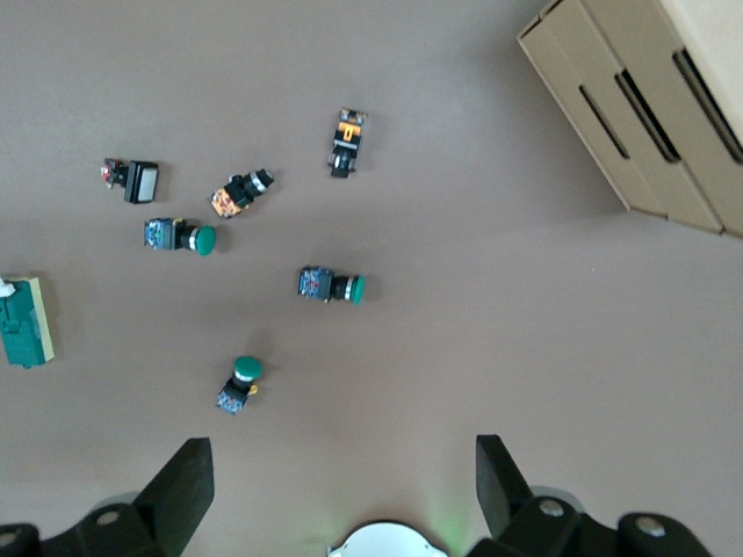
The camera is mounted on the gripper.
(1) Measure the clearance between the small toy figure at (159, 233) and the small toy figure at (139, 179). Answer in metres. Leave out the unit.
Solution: 0.021
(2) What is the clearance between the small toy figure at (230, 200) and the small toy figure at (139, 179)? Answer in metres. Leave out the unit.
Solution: 0.073
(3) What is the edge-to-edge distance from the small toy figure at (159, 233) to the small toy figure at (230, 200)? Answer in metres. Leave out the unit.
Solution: 0.024
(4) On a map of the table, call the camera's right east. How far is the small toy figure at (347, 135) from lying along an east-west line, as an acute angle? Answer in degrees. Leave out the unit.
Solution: 73
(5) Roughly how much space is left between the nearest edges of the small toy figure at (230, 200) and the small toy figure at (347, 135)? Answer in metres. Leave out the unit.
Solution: 0.067
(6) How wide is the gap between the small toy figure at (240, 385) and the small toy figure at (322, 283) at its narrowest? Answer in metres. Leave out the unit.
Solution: 0.120
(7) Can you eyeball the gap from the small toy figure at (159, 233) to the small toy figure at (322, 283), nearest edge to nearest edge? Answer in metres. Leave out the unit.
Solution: 0.114
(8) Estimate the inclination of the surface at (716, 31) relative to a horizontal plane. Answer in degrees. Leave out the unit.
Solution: 1
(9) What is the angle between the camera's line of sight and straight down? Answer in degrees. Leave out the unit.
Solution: 17
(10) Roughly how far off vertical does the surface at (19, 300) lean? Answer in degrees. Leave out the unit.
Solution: 17
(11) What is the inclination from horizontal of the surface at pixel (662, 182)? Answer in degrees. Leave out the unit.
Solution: 89
